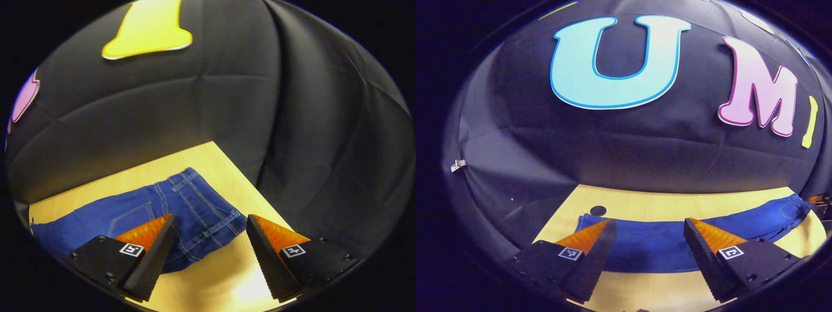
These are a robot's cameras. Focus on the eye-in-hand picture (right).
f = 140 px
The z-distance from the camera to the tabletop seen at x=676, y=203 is 425mm.
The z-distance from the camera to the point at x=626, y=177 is 453mm.
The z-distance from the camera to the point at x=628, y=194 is 491mm.
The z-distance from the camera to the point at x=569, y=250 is 74mm.
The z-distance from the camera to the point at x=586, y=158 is 419mm.
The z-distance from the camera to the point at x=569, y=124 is 349mm.
